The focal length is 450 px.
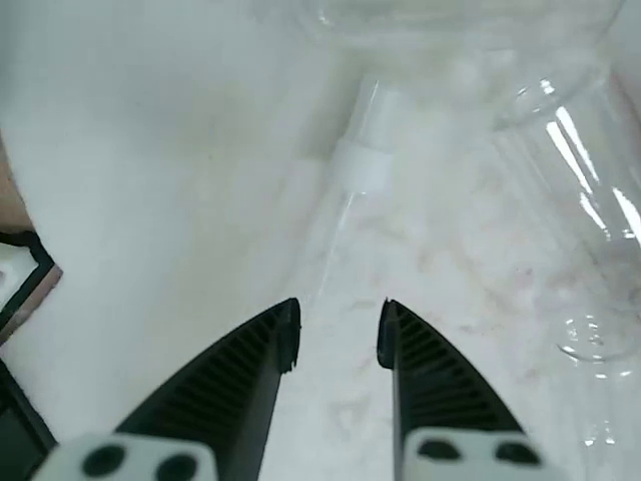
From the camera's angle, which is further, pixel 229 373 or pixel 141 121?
pixel 141 121

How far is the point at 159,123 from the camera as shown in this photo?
0.179m

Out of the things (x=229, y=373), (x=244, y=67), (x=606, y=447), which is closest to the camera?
(x=229, y=373)

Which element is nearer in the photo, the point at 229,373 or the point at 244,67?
the point at 229,373

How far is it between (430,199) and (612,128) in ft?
0.265

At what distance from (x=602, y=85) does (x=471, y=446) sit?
16.9 centimetres

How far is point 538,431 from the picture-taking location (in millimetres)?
240

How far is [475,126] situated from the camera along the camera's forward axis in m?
0.188

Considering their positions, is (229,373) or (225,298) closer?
(229,373)

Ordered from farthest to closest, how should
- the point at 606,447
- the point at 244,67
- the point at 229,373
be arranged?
the point at 606,447
the point at 244,67
the point at 229,373

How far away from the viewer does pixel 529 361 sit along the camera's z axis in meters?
0.223

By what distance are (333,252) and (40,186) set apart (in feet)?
0.409

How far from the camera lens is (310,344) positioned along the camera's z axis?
218mm

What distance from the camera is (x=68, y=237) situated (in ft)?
0.643

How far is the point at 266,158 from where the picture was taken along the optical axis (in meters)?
0.185

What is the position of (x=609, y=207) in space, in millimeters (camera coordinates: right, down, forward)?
(123, -14, 198)

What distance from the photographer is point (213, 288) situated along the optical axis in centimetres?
20.6

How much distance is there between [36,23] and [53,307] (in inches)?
4.75

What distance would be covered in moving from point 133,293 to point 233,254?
0.167 feet

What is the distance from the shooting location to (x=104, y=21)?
0.165m

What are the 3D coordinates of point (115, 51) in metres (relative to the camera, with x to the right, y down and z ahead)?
(-0.080, -0.070, 0.169)

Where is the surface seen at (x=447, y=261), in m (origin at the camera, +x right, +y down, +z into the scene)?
(0.053, 0.009, 0.202)
